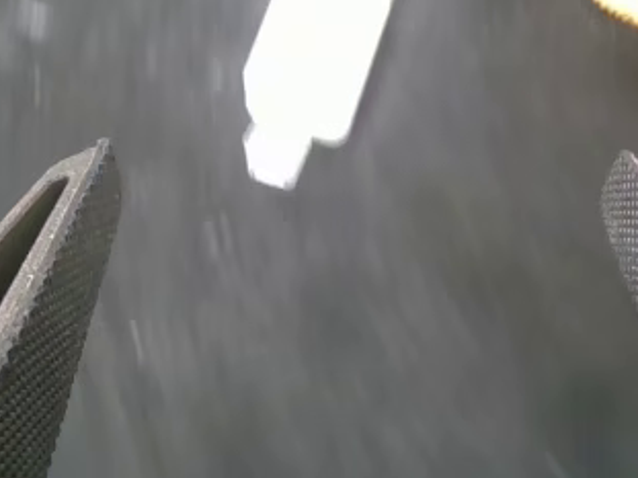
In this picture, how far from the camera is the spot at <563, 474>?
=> 21 cm or so.
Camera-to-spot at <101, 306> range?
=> The camera is 22 cm from the spot at <101, 306>.
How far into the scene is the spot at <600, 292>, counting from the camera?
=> Maybe 22 cm.
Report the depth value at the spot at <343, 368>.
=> Somewhere near 22 cm.
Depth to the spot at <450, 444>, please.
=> Depth: 21 cm.
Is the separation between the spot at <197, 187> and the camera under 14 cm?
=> Nope.
